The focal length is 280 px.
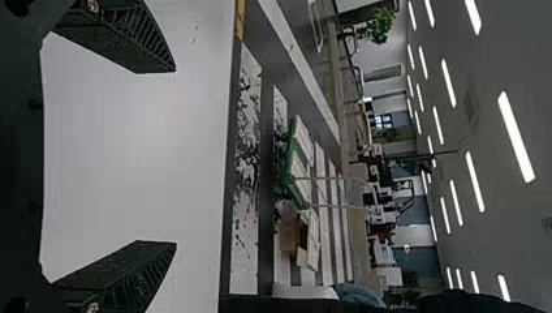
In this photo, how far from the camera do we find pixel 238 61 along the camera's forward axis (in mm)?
2474

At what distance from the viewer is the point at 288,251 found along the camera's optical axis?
8.945 feet

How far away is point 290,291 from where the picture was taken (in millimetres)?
2302

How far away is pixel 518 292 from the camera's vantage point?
4.475 metres

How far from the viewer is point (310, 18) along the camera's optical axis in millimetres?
5919

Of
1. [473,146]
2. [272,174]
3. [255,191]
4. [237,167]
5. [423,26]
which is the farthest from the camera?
[423,26]

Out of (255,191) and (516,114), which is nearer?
(255,191)

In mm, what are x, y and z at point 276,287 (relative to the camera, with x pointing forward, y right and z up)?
(2392, -32, -1122)

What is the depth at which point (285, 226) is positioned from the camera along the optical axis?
2789 millimetres

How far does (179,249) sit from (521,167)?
457.0 centimetres

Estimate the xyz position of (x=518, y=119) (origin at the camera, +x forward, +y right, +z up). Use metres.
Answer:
(3.642, 3.099, 0.467)

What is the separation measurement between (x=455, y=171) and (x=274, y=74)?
632.4cm

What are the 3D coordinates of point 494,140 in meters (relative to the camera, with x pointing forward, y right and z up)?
(4.583, 3.495, 0.247)

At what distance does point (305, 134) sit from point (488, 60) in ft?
10.795

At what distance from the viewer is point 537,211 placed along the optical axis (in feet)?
11.570

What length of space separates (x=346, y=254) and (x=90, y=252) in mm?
6094

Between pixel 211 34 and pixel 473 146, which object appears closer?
pixel 211 34

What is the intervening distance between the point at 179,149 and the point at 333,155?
227.30 inches

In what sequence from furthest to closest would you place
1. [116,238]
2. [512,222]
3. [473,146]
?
[473,146]
[512,222]
[116,238]

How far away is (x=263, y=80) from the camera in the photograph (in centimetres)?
295.7

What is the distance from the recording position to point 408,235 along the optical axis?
1084.2 cm

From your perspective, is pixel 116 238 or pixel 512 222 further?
pixel 512 222

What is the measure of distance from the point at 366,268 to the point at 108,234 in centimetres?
726.1
